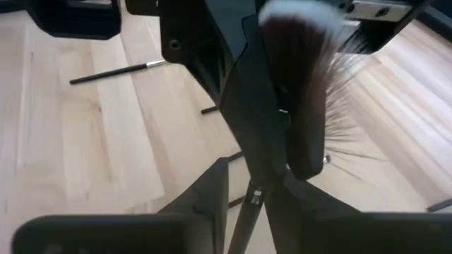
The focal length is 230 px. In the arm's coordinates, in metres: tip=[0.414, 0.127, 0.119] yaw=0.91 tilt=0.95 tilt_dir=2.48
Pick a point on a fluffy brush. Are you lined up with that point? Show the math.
Fluffy brush: at (301, 24)
Going straight down, the gripper lands at: (246, 167)
Gap right in the picture: about 0.014 m
Gap up in the picture: about 0.022 m
Picture right, in the arm's axes = (cos(yaw), sin(yaw)) = (cos(0.91), sin(0.91)) = (0.614, 0.790)
Picture up, in the arm's axes = (-sin(yaw), cos(yaw)) = (-0.790, 0.614)
Move = gap right * picture right + gap up * picture up = 0.014 * (0.614, 0.790) + 0.022 * (-0.790, 0.614) = (-0.009, 0.025) m
Goal = tip + move = (0.414, 0.127) + (-0.009, 0.025) = (0.405, 0.152) m
Length of the move = sqrt((-0.009)^2 + 0.025^2) = 0.027 m
Lined up (within 0.02 m)? 0.027 >= 0.02, so no
